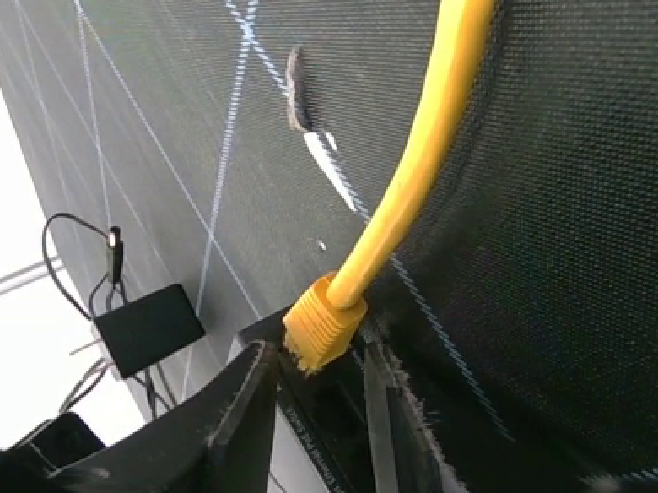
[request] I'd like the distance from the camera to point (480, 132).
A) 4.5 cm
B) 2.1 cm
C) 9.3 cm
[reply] C
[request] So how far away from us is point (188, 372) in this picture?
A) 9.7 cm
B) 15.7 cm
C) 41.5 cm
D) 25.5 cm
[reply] C
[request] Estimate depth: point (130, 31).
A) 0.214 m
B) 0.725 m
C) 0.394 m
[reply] A
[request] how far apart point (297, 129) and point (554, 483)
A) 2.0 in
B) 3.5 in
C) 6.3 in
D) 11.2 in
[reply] B
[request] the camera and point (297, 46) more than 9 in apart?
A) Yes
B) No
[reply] B
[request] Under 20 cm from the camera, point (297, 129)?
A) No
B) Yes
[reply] B
